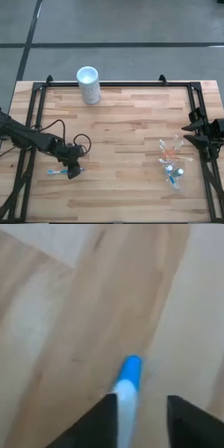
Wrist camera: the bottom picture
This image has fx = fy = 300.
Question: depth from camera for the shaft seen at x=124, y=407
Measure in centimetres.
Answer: 12.2 cm.

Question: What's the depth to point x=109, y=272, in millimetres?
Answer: About 123 mm.

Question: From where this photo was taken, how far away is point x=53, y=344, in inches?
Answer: Maybe 4.5 in.

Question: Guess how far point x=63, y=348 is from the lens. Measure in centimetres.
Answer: Estimated at 11.5 cm.

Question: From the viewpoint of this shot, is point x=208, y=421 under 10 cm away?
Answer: Yes.

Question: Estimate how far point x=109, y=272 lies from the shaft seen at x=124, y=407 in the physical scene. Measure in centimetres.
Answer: Roughly 5.6 cm.

